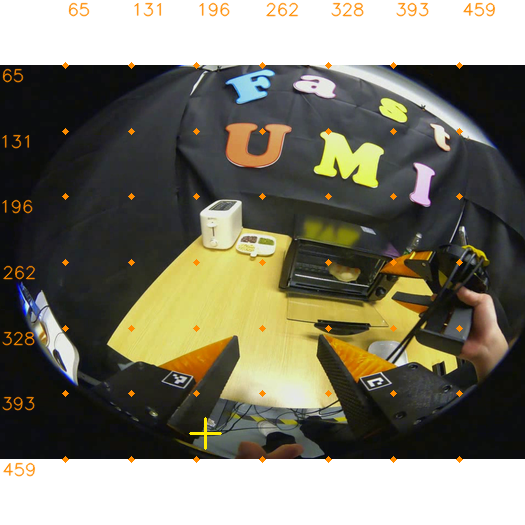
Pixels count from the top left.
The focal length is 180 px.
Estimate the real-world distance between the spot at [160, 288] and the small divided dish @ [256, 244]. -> 15.4 inches
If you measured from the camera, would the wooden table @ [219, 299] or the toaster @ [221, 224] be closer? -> the wooden table
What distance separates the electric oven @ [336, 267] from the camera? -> 18.1 inches
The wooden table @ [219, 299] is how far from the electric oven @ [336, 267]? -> 13.3 inches
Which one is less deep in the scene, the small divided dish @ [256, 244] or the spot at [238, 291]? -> the spot at [238, 291]
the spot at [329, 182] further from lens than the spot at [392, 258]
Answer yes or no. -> yes
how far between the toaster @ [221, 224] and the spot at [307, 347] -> 19.3 inches
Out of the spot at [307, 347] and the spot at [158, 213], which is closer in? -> the spot at [307, 347]
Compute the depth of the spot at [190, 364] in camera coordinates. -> 3.6 inches
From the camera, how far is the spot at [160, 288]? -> 17.9 inches
